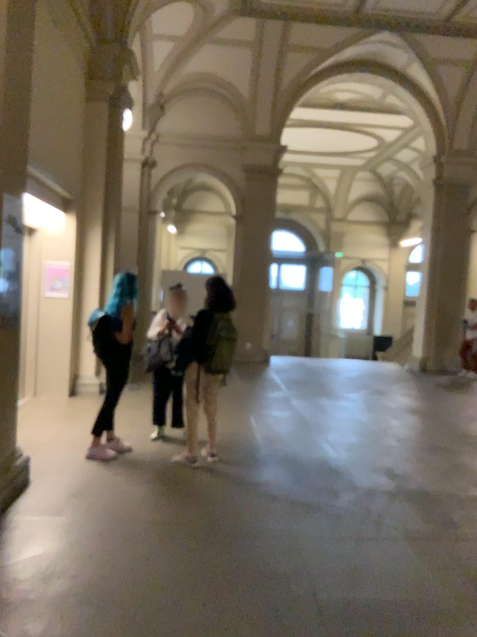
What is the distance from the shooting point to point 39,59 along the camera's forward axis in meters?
4.87

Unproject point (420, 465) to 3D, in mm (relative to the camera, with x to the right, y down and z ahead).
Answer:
(1652, 1360, 4934)

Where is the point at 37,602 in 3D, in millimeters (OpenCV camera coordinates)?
(-953, 1343, 2537)

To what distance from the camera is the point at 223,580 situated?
2867 millimetres

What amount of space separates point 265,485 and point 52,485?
163cm

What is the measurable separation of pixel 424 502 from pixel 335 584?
1.50 meters

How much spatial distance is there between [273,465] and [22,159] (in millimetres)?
3166

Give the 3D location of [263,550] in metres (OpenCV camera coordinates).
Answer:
(0.14, 1.40, 3.23)

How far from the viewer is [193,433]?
15.9 ft

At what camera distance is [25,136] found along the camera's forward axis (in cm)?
366

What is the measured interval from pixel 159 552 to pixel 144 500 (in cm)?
77

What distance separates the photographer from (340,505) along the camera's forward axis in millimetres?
3975

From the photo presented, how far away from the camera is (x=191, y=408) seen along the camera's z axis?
4.82 metres

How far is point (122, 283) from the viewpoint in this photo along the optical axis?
15.8ft

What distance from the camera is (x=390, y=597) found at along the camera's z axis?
2791 millimetres

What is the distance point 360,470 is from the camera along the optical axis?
473cm

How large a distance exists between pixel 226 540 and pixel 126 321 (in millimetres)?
2133
